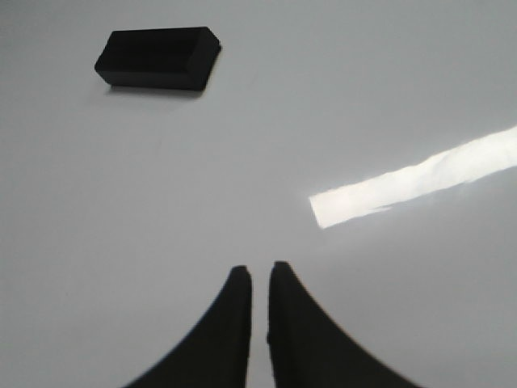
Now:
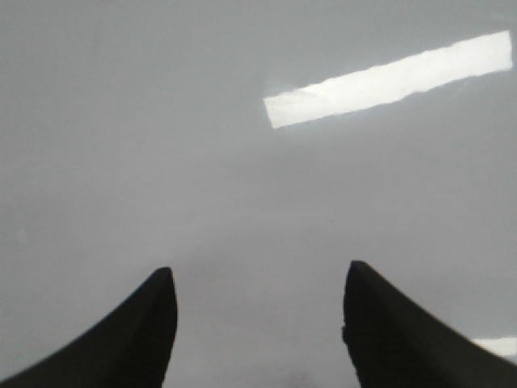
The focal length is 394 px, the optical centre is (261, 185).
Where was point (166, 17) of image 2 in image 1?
[213, 118]
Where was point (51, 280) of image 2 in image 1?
[119, 342]
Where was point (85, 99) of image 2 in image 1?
[151, 187]
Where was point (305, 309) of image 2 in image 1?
hidden
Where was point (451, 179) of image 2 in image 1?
[467, 218]
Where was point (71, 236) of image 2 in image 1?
[137, 301]
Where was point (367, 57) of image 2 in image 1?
[377, 126]
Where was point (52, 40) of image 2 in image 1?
[128, 146]
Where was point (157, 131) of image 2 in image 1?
[208, 205]
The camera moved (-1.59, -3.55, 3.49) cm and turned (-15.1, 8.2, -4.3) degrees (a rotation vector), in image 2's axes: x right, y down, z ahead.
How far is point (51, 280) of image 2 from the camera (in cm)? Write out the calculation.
Same point in image 1: (119, 342)
Lens distortion: small
Without the rotation = (119, 342) rotated by (15.1, -8.2, 4.3) degrees = (55, 224)
Parallax in y = 224 - 280 = -56 px
Pixels from centre = 224 - 185 = 39 px
Depth = (focal length * move down - pixels from centre * move ahead) / parallax = (394 * (-3.55) - 39 * 3.49) / (-56) = (-1398.7 - 136.11) / (-56) = -1534.81 / (-56) = 27.4 cm
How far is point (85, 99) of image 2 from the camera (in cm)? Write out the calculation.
Same point in image 1: (151, 187)
Lens distortion: small
Without the rotation = (151, 187) rotated by (15.1, -8.2, 4.3) degrees = (86, 66)
Parallax in y = 66 - 99 = -33 px
Pixels from centre = 66 - 185 = -119 px
Depth = (focal length * move down - pixels from centre * move ahead) / parallax = (394 * (-3.55) - (-119) * 3.49) / (-33) = (-1398.7 - (-415.31)) / (-33) = -983.39 / (-33) = 29.8 cm
